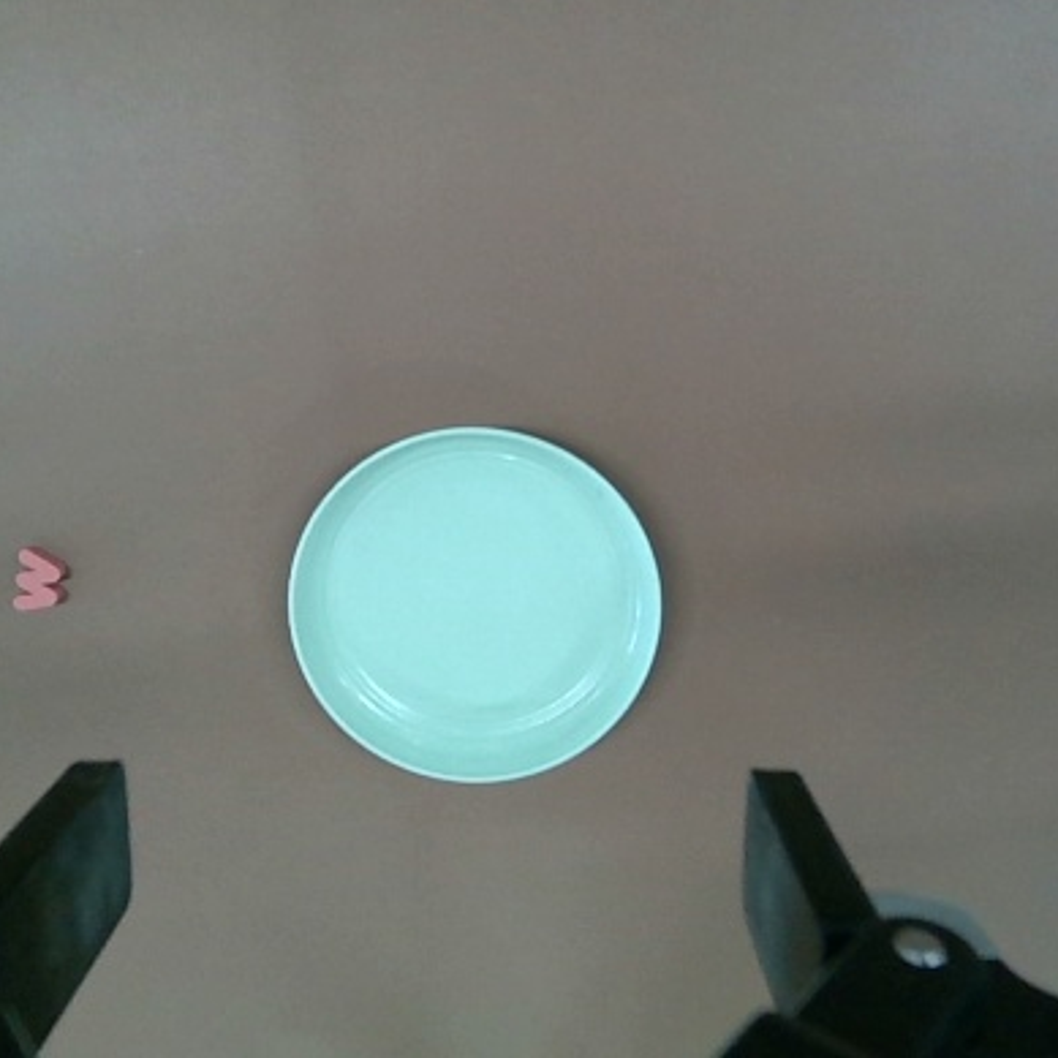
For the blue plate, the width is 0.197 m.
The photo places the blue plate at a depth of 0.574 m.
